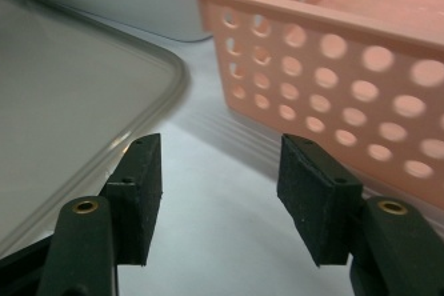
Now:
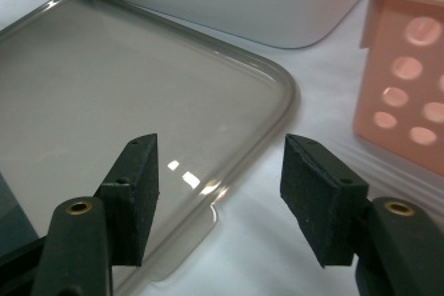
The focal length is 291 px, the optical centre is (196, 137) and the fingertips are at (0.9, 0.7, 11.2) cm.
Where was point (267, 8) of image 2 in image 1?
[162, 6]
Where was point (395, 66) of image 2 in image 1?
[227, 45]
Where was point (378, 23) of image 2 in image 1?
[207, 13]
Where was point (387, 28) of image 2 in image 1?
[213, 16]
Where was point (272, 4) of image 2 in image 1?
[165, 3]
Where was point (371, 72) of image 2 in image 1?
[219, 53]
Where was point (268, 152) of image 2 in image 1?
[159, 124]
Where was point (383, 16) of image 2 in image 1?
[208, 8]
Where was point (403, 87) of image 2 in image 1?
[237, 62]
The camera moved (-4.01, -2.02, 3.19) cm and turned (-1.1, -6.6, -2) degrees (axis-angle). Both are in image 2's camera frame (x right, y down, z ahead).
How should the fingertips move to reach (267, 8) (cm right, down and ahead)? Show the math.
In image 1: (162, 6)
Lens distortion: small
With the camera's turn undone = (162, 6) rotated by (1.1, 6.6, 2) degrees = (200, -1)
Disparity in x = 200 - 267 = -67 px
Pixels from centre = 200 - 196 = 4 px
Depth = (focal length * move right - pixels from centre * move ahead) / disparity = (291 * (-4.01) - 4 * 3.19) / (-67) = (-1166.91 - 12.76) / (-67) = -1179.67 / (-67) = 17.6 cm
Right of the camera = (x - centre x) * depth / focal length = (267 - 196) * 17.6 / 291 = 4.3 cm
Down from the camera = (y - centre y) * depth / focal length = (8 - 137) * 17.6 / 291 = -7.8 cm
Offset = (right, down, depth) - fingertips = (4.3, -7.8, 17.6) - (0.9, 0.7, 11.2) = (3.4, -8.5, 6.4) cm
Would closing now pinch that exact spot? no
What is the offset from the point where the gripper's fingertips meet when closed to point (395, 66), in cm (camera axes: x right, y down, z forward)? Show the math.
In image 1: (227, 45)
Lens distortion: small
With the camera's turn undone = (227, 45) rotated by (1.1, 6.6, 2) degrees = (265, 39)
Disparity in x = 265 - 395 = -130 px
Pixels from centre = 265 - 196 = 69 px
Depth = (focal length * move right - pixels from centre * move ahead) / disparity = (291 * (-4.01) - 69 * 3.19) / (-130) = (-1166.91 - 220.11) / (-130) = -1387.02 / (-130) = 10.7 cm
Right of the camera = (x - centre x) * depth / focal length = (395 - 196) * 10.7 / 291 = 7.3 cm
Down from the camera = (y - centre y) * depth / focal length = (66 - 137) * 10.7 / 291 = -2.6 cm
Offset = (right, down, depth) - fingertips = (7.3, -2.6, 10.7) - (0.9, 0.7, 11.2) = (6.4, -3.3, -0.5) cm
Would closing now pinch that exact spot? no
